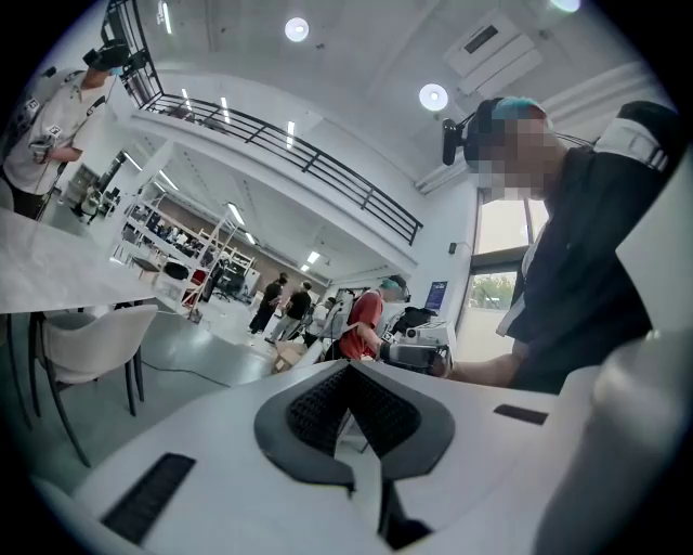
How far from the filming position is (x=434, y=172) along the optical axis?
3043 millimetres

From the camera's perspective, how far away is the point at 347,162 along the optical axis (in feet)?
10.151

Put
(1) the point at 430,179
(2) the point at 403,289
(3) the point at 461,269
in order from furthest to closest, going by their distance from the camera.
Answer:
(1) the point at 430,179 → (3) the point at 461,269 → (2) the point at 403,289

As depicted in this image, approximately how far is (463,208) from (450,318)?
208.0 cm

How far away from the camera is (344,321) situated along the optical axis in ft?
4.268

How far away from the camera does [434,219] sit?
317.9 centimetres

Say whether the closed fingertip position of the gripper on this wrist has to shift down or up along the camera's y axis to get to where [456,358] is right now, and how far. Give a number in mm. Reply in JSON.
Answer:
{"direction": "down", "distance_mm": 1032}

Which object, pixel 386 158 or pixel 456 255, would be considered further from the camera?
pixel 386 158

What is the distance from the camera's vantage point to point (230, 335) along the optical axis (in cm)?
288.3

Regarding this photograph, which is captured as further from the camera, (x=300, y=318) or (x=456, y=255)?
(x=300, y=318)

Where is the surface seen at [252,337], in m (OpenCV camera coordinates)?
(-2.187, 1.369, 3.457)

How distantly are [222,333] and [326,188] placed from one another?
340.4cm

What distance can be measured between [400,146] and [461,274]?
3281mm

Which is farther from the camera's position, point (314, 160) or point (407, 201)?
point (407, 201)

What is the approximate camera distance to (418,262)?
10.055ft

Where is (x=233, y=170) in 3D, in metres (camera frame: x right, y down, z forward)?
(-1.878, -1.841, 2.122)

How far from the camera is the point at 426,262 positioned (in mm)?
2868

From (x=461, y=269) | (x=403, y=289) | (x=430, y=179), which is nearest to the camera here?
(x=403, y=289)

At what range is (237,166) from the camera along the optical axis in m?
2.047

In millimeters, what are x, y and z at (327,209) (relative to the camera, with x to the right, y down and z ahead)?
(-287, -1154, 2543)

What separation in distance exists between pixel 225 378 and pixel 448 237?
376.2 cm

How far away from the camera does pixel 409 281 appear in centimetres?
304.0

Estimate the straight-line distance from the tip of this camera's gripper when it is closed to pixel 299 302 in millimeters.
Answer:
4000

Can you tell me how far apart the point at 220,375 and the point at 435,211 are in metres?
4.605

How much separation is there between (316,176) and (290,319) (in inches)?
128.67

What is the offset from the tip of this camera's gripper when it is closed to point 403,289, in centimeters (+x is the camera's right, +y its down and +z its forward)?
(53.3, 3.9, 135.4)

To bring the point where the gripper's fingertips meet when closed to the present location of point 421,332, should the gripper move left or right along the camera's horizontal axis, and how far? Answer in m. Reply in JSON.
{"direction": "right", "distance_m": 0.148}
